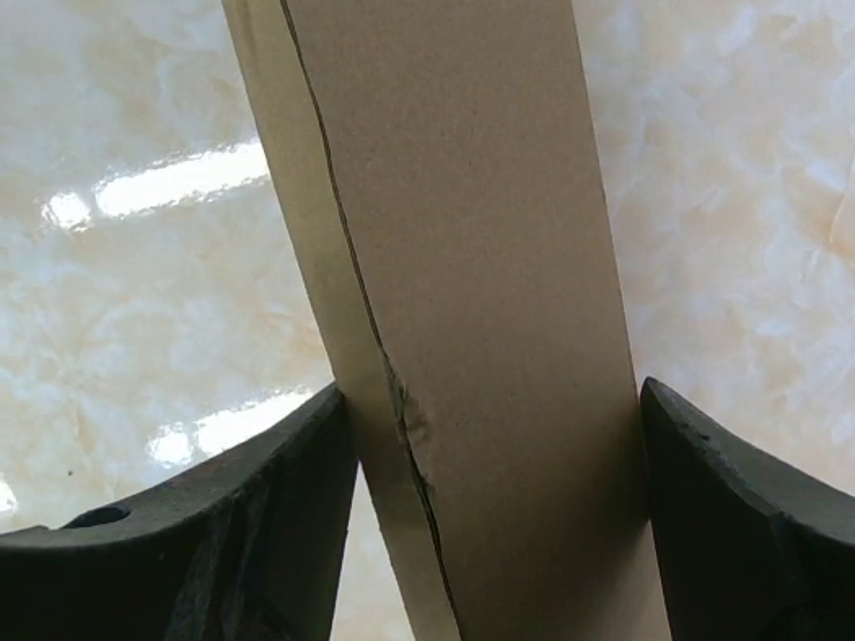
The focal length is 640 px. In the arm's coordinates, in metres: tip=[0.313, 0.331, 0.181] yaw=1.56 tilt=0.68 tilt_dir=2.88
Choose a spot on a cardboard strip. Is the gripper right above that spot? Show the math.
Cardboard strip: pixel (474, 322)
Going straight down, the gripper lands at: (505, 397)
Gap right in the image ≈ -0.010 m
Gap up in the image ≈ 0.026 m
Image right, in the arm's axes = (cos(yaw), sin(yaw)) = (cos(1.56), sin(1.56)) = (0.011, 1.000)
Image up, in the arm's axes = (-sin(yaw), cos(yaw)) = (-1.000, 0.011)
Move = gap right · image right + gap up · image up = -0.010 · (0.011, 1.000) + 0.026 · (-1.000, 0.011) = (-0.026, -0.010) m
Target = tip + move = (0.313, 0.331) + (-0.026, -0.010) = (0.287, 0.321) m
Distance to move = √((-0.026)² + (-0.010)²) = 0.028 m
Lined up (within 0.02 m)? 0.028 ≥ 0.02, so no
